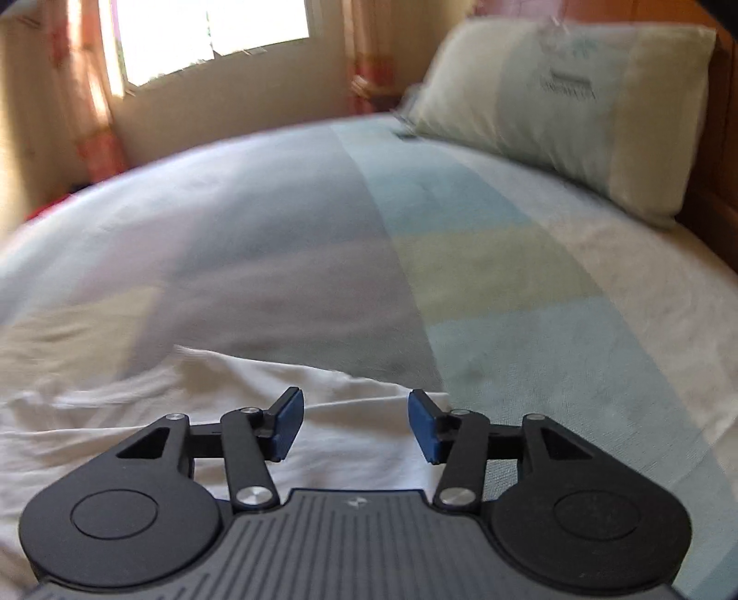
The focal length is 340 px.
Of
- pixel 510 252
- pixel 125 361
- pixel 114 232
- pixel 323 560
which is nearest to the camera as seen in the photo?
pixel 323 560

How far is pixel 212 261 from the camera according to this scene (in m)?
0.362

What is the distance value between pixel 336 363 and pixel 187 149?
232.9 centimetres

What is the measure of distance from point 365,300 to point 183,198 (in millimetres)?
546

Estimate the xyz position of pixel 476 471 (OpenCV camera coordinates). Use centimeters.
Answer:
(2.6, 3.3, 6.6)

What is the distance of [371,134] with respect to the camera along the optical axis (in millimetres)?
846

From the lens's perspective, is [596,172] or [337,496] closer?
[337,496]

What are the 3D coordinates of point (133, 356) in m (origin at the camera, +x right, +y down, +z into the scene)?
(-0.194, 0.035, 0.252)

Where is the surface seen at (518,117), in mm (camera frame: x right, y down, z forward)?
(272, -335, 461)

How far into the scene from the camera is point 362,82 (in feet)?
5.027

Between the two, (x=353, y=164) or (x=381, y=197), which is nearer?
(x=381, y=197)

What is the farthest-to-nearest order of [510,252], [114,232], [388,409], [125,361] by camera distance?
[114,232], [510,252], [125,361], [388,409]

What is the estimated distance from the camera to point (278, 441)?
99 millimetres

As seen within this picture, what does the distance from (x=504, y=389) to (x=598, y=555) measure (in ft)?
0.555

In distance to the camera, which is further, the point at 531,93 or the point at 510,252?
the point at 531,93

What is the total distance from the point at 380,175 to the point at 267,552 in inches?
21.64

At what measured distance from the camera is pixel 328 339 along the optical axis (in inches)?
9.61

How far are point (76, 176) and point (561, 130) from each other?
2875mm

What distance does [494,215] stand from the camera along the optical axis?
0.369 metres

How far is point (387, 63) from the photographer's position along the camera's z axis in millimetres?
1640

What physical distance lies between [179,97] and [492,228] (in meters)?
2.313

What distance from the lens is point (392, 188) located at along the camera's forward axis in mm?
467

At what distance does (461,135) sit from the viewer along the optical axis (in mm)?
610
